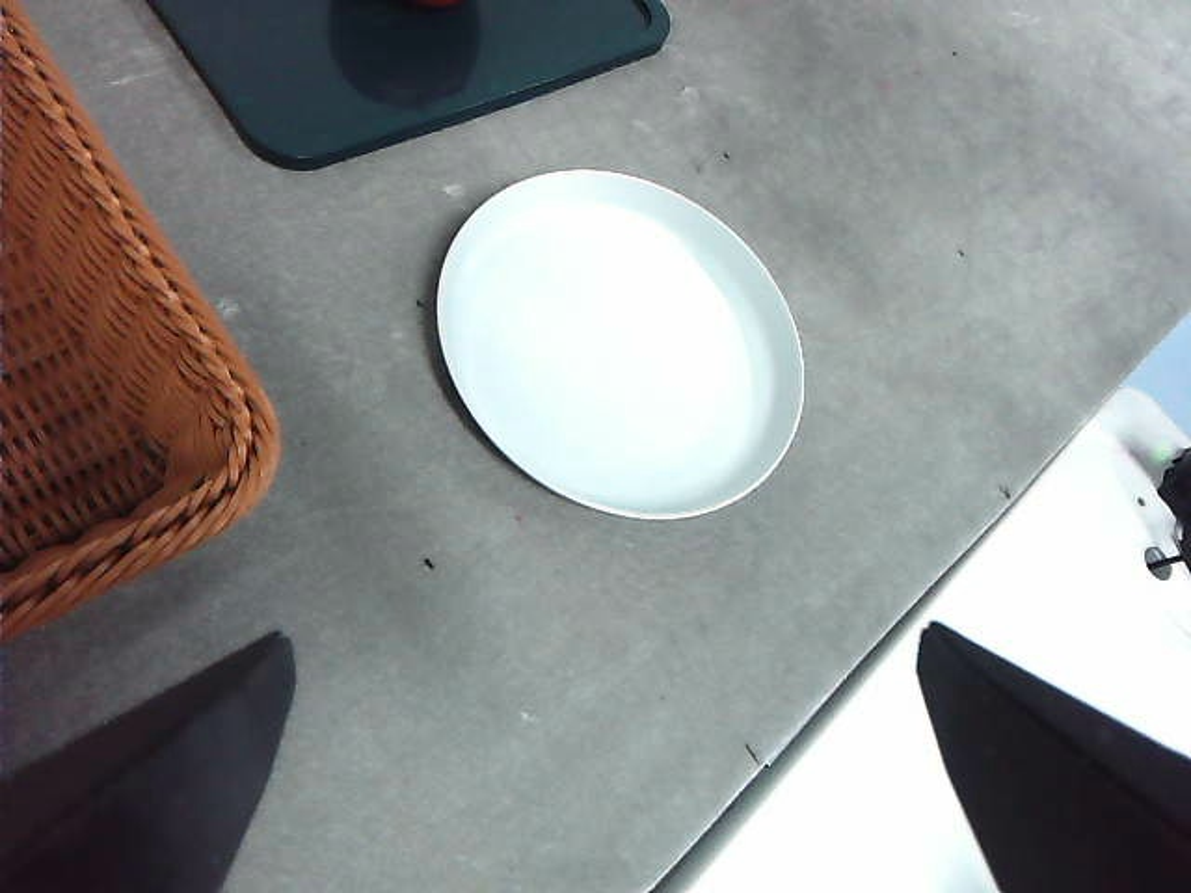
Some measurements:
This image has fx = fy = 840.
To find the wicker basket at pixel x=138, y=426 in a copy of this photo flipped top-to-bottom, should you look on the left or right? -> left
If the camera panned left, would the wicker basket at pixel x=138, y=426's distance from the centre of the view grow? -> no
